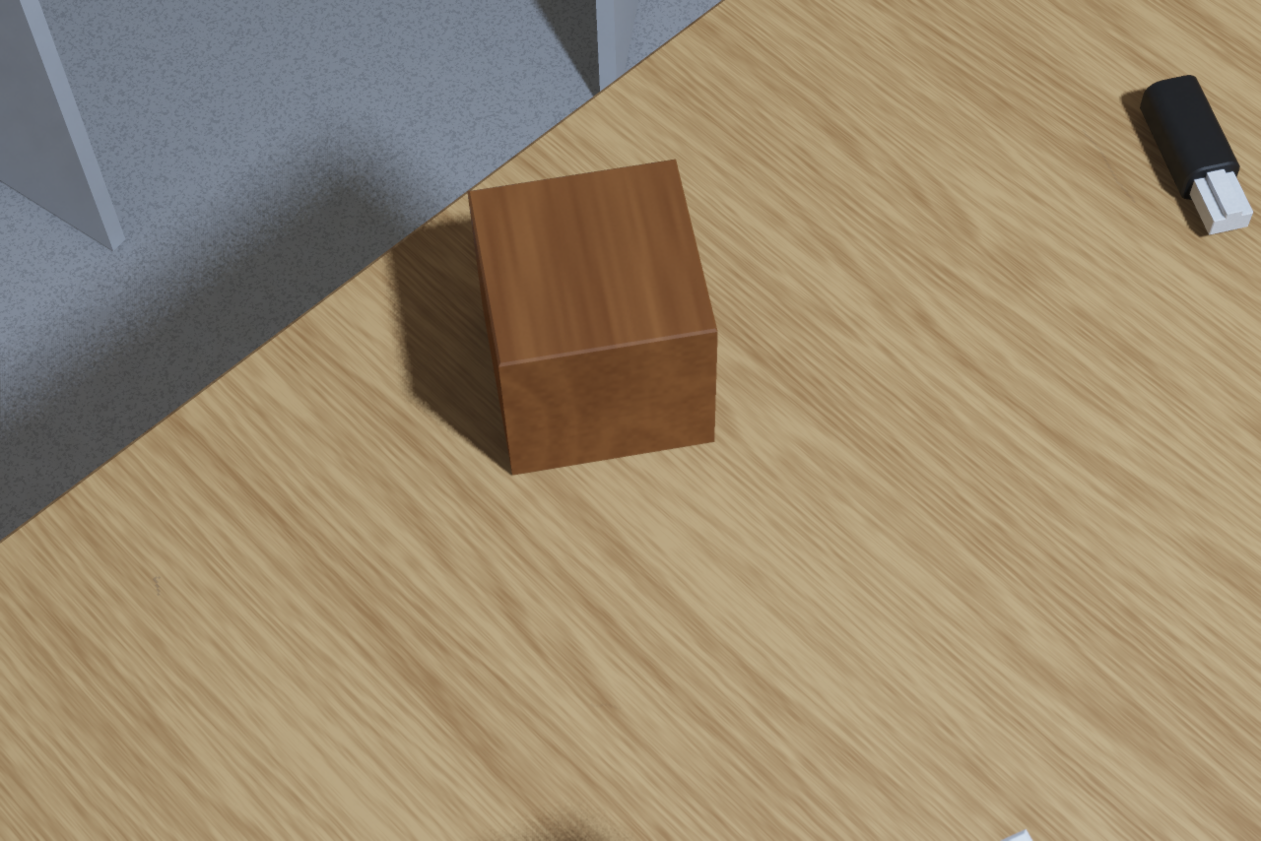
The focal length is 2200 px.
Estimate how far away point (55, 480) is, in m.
1.631
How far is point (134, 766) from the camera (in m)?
0.540
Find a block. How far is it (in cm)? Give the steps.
Location: (596, 315)
Edge pixels: (576, 174), (622, 456)
Apparent size = sqrt((622 - 576)^2 + (456 - 174)^2) = 286 px
Physical size: about 7.5 cm
Depth = focal length * physical size / apparent size = 2200 * 7.5 / 286 = 57.7 cm
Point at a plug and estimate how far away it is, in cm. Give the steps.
Location: (1196, 152)
Edge pixels: (1168, 170), (1227, 141)
Apparent size = sqrt((1227 - 1168)^2 + (170 - 141)^2) = 66 px
Physical size: about 1.8 cm
Depth = focal length * physical size / apparent size = 2200 * 1.8 / 66 = 60.0 cm
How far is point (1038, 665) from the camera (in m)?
0.550
